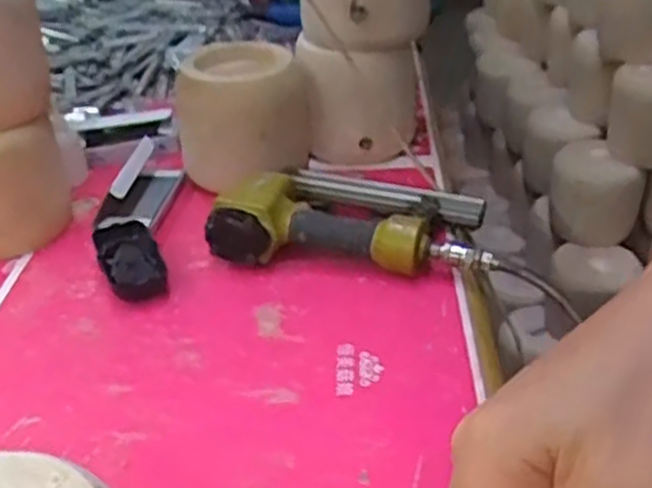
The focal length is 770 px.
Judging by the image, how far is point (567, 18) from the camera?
53.29 inches

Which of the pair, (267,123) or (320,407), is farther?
(267,123)

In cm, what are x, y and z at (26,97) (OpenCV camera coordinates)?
(-26.4, -12.9, 68.2)

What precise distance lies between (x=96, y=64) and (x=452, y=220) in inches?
24.29

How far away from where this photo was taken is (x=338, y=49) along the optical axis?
2.498 ft

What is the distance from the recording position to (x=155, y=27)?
3.796 ft

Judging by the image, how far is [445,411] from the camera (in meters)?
0.55

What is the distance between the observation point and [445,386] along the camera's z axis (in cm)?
57.5

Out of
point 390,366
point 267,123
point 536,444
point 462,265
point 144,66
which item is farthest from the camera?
point 144,66

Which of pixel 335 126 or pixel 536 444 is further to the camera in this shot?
pixel 335 126

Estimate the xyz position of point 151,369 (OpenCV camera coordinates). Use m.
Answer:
(-0.138, 0.100, 0.604)

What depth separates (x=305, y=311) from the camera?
2.171 feet

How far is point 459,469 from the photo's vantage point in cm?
20.3

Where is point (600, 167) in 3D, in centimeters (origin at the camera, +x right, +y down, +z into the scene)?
(38.7, -10.8, 109.8)

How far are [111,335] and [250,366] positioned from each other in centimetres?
12.9

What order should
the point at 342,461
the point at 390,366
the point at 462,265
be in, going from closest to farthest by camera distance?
the point at 342,461
the point at 390,366
the point at 462,265

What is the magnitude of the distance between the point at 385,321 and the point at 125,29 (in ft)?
2.37

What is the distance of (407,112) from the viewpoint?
0.89 m

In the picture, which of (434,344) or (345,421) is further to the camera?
(434,344)

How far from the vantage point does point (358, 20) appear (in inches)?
31.04

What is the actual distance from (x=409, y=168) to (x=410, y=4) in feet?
0.53

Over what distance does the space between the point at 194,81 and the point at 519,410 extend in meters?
0.64

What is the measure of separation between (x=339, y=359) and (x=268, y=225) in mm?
150
